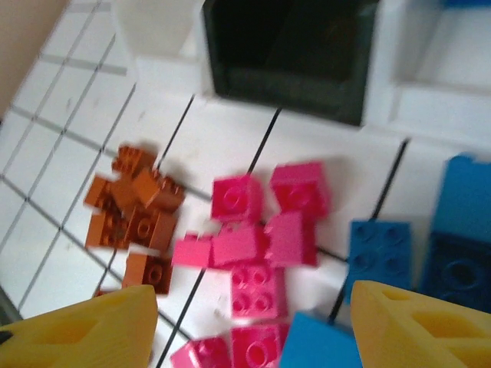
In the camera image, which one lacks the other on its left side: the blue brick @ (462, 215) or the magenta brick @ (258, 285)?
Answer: the magenta brick
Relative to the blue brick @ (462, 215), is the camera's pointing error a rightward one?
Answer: no
